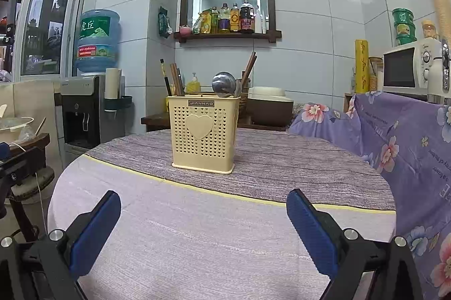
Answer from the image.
Suppose the right arm holds the basket seen at <204, 122> and the left arm holds the metal spoon seen at <224, 83>, each across its width. Which arm has its fingers farther apart, right arm or left arm?
Answer:
right arm
Which of the basket seen at <204, 122> or the metal spoon seen at <224, 83> would need the larger backdrop to be photographed in full?
Answer:
the basket
